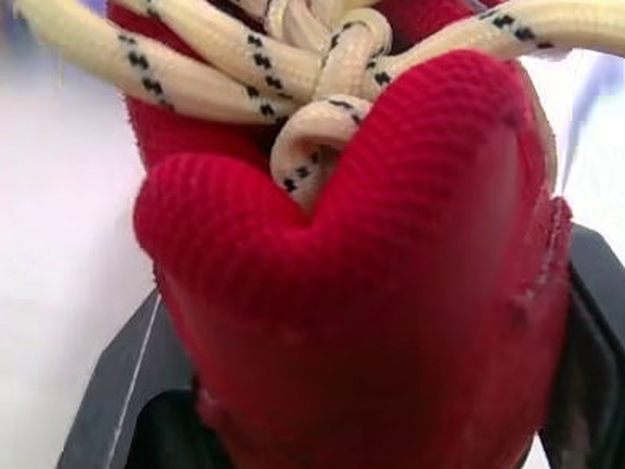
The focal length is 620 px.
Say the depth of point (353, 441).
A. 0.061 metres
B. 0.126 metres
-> A
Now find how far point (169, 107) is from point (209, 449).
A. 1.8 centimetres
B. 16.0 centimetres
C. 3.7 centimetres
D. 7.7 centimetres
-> C
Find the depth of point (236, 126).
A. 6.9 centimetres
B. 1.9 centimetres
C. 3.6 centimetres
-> A
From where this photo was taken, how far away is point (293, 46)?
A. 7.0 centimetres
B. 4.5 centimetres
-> A
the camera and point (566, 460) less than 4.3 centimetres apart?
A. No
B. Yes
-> A
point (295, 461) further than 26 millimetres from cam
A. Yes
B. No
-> A
